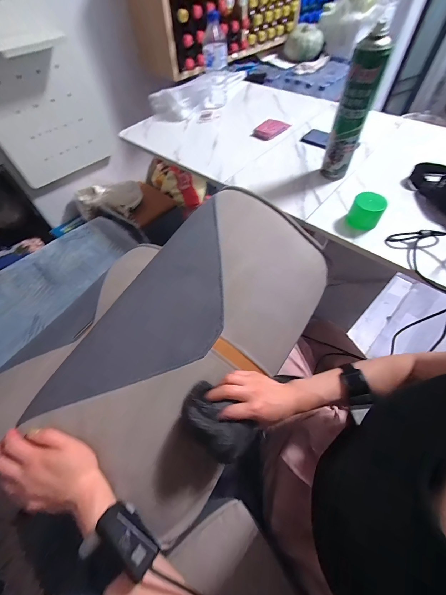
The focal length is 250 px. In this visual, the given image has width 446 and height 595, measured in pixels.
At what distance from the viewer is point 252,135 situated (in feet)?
2.496

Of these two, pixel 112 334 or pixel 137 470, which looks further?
pixel 112 334

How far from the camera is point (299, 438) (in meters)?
0.457

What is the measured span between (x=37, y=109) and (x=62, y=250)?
0.482 m

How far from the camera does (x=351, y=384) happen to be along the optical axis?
0.399 m

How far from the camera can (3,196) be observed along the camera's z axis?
43.89 inches

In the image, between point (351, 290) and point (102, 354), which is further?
point (351, 290)

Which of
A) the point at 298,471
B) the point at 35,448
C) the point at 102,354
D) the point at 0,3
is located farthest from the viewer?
the point at 0,3

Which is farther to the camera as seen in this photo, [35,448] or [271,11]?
[271,11]

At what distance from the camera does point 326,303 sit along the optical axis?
101.3cm

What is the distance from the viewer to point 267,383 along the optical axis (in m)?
0.409

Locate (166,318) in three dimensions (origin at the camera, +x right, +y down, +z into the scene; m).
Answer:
(-0.113, 0.041, 0.500)

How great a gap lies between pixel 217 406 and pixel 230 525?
0.633ft

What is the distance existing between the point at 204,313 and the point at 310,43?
1.412m

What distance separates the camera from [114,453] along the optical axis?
14.35 inches

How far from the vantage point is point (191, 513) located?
390mm

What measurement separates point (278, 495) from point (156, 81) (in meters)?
1.318

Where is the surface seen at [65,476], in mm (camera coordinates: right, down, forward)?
(-206, 234, 325)

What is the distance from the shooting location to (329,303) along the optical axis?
3.308 ft

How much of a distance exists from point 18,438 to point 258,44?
162.1cm

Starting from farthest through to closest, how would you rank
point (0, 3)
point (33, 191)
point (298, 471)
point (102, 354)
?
point (33, 191) > point (0, 3) > point (102, 354) > point (298, 471)

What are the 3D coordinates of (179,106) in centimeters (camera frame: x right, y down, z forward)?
(-14.4, -62.9, 81.8)

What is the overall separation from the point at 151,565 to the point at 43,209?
1276 millimetres
